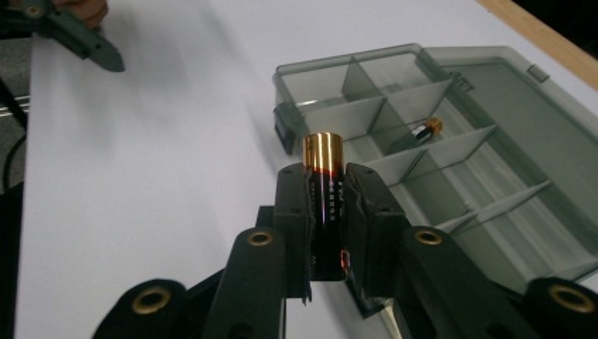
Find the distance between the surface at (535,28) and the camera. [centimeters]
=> ~41.5 centimeters.
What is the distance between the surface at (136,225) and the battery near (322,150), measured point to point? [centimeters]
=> ~15.0 centimeters.
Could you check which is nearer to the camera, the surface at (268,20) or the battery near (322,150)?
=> The battery near (322,150).
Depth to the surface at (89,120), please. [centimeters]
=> ~23.1 centimeters.
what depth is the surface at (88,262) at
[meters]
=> ~0.175 meters.
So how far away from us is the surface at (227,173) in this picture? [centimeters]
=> ~21.8 centimeters.
